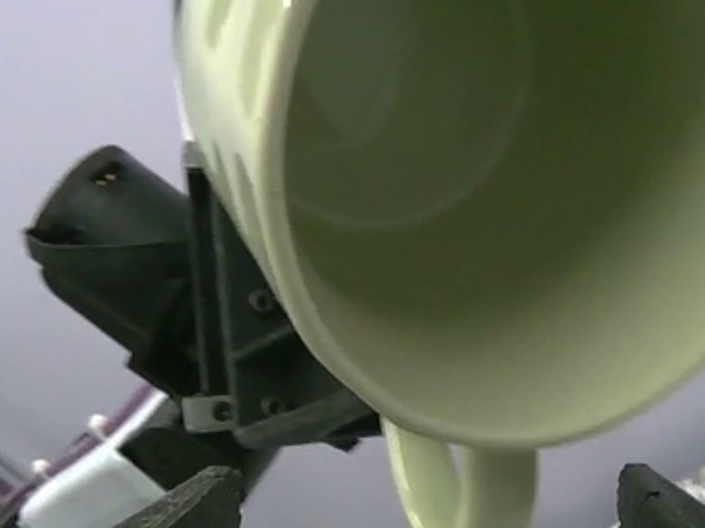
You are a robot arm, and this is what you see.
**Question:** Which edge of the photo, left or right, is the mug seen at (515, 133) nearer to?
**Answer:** Right

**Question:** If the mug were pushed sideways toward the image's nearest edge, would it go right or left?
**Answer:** Right

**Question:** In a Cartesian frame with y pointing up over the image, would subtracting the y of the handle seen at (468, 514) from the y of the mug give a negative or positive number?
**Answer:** Positive

